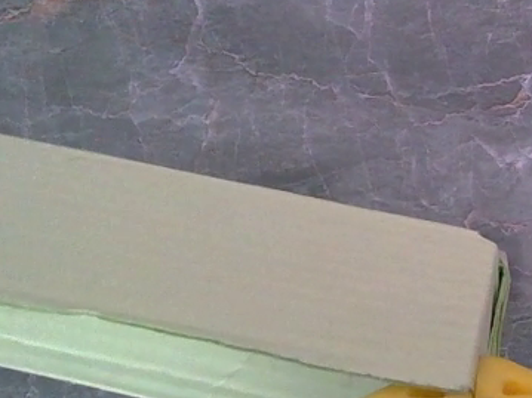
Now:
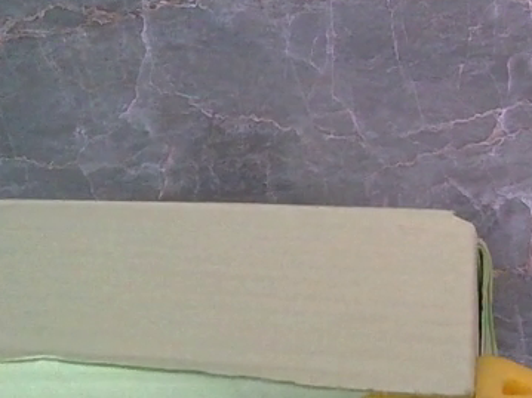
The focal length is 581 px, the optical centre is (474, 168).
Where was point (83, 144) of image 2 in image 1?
[135, 96]
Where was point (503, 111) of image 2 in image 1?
[527, 77]
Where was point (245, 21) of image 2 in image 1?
out of view
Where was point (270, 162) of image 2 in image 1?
[307, 117]
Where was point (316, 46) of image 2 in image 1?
[355, 13]
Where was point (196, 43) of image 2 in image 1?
[244, 7]
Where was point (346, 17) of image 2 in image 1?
out of view
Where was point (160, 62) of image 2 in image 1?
[210, 24]
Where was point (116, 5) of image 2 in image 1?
out of view
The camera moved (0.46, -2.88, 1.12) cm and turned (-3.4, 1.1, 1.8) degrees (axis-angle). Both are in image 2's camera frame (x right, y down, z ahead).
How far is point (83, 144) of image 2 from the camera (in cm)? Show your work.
In image 1: (135, 96)
Lens distortion: small
Corrected for the turn = (135, 96) rotated by (3.4, -1.1, -1.8) degrees = (114, 71)
Parallax in y = 71 − 144 = -73 px
Pixels from centre = 71 − 168 = -97 px
Depth = (focal length × move down − pixels from centre × move ahead) / parallax = (581 × (-2.88) − (-97) × 1.12) / (-73) = (-1673.28 − (-108.64)) / (-73) = -1564.64 / (-73) = 21.4 cm
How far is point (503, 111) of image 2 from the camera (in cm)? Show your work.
In image 1: (527, 77)
Lens distortion: small
Corrected for the turn = (527, 77) rotated by (3.4, -1.1, -1.8) degrees = (513, 40)
Parallax in y = 40 − 111 = -71 px
Pixels from centre = 40 − 168 = -128 px
Depth = (focal length × move down − pixels from centre × move ahead) / parallax = (581 × (-2.88) − (-128) × 1.12) / (-71) = (-1673.28 − (-143.36)) / (-71) = -1529.92 / (-71) = 21.5 cm
